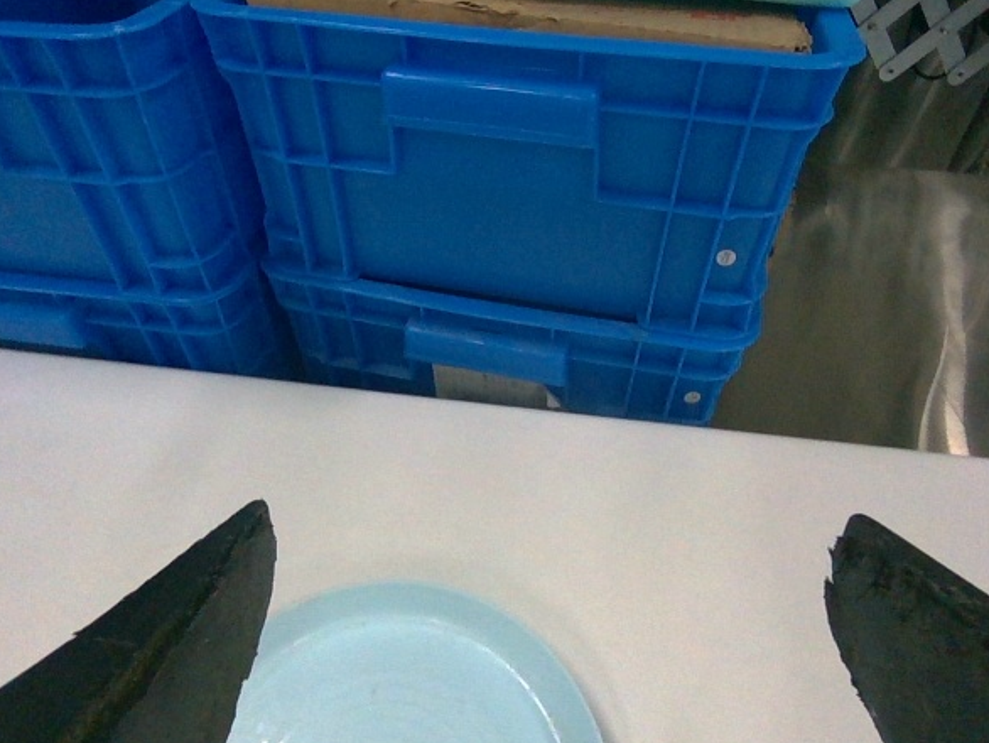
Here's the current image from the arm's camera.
Relative to the end effector, the crate located at 603,178 falls on the right.
The fingertips would draw even with the crate located at 603,178 after a forward move of 27.2 cm.
